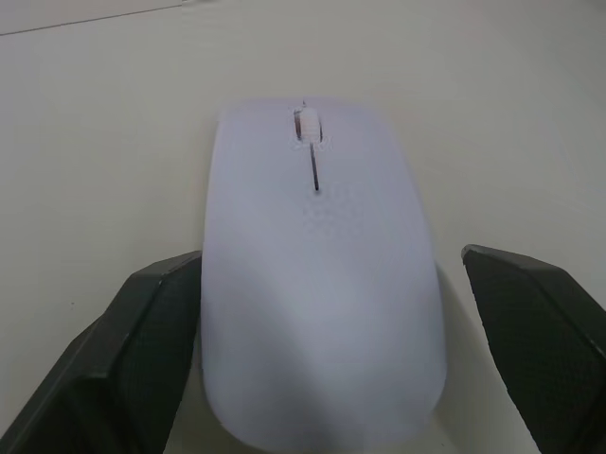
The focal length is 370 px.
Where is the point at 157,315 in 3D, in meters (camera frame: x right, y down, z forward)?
(-0.027, 0.016, 0.068)

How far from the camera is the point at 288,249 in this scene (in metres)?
0.088

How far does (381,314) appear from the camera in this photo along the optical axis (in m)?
0.082

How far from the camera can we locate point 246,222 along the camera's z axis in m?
0.093

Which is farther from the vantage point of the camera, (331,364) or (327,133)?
(327,133)

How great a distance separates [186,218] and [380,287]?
5.7 cm

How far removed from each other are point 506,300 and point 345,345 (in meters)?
0.036

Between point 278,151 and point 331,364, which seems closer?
point 331,364

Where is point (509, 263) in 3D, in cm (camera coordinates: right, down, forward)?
(4.4, 0.8, 7.8)

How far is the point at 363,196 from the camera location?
10.0cm

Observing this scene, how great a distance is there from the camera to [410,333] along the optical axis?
0.082m

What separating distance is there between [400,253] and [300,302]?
0.028m

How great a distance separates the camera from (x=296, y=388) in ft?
0.245

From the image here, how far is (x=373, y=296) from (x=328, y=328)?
13 mm

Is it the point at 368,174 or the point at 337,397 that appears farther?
the point at 368,174

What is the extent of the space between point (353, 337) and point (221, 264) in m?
0.035

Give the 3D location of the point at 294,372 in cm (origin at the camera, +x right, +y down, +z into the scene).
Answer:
(-0.2, 3.0, 7.5)

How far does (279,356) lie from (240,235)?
0.031 meters

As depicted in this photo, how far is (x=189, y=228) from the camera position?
0.103 meters

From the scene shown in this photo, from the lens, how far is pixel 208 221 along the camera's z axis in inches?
3.82

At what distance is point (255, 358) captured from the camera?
0.077 metres
